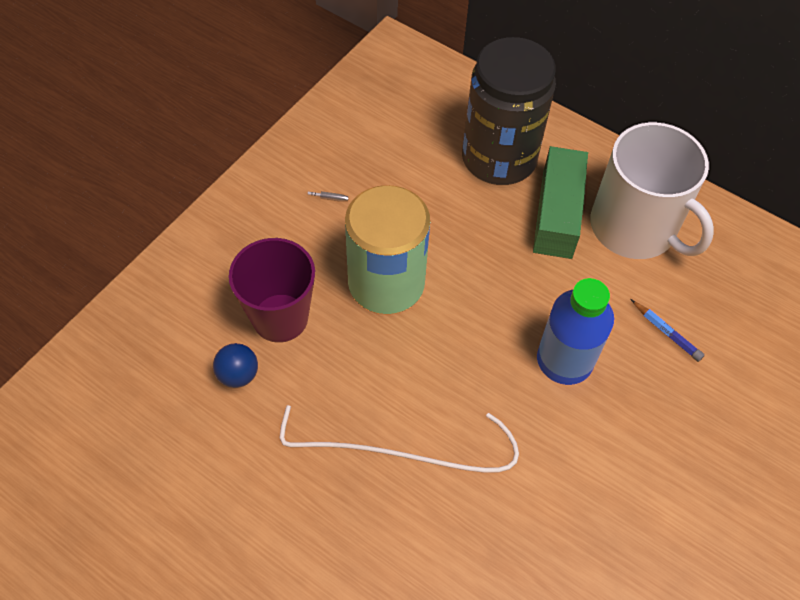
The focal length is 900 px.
Estimate depth: the pencil at (670, 332). (Unit: millimeters)
~842 mm
which is nearer, the ball at (235, 365) or the spot at pixel (411, 161)
The ball at (235, 365)
The mug at (643, 212) — depth in millimeters?
~831 mm
How far is the block at (561, 203) from where the picture was taken in millimeters?
~875 mm
